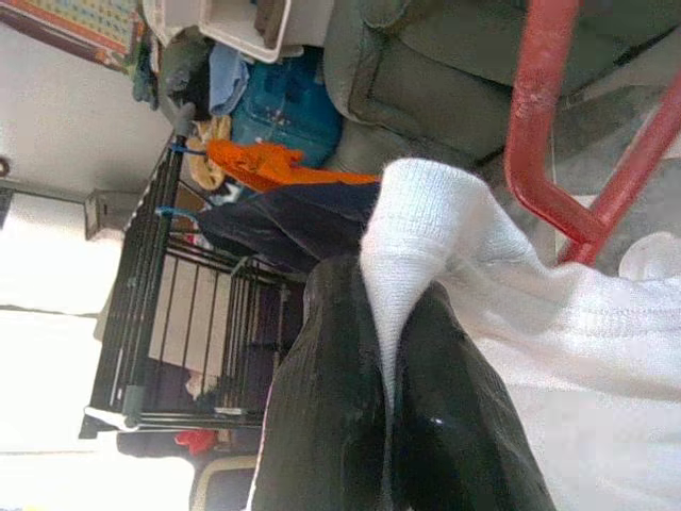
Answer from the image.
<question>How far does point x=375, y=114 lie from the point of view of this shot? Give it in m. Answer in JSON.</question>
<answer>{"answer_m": 0.934}</answer>
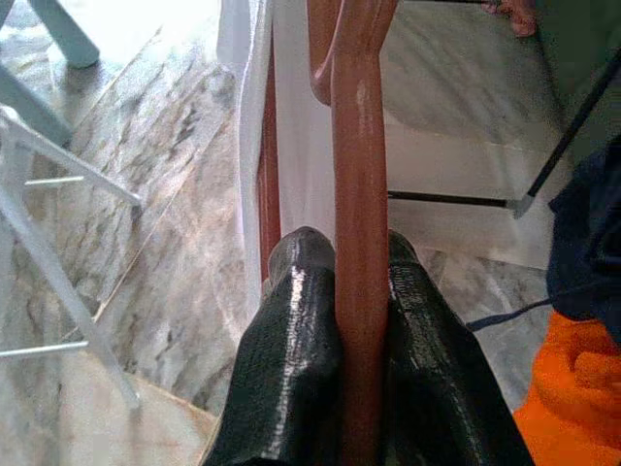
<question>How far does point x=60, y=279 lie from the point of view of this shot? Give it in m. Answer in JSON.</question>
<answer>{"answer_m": 0.529}</answer>
